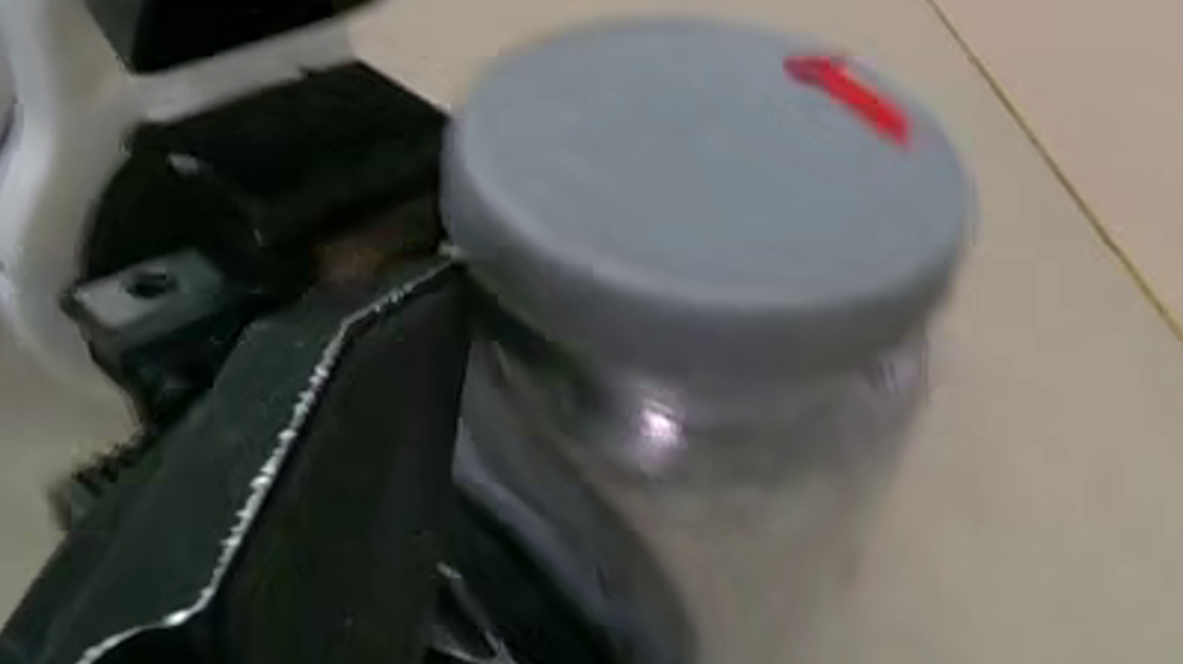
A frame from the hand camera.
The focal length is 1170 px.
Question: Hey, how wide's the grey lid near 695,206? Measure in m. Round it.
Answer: That'd be about 0.04 m.

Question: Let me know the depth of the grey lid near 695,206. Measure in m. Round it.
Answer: I'd estimate 0.10 m.

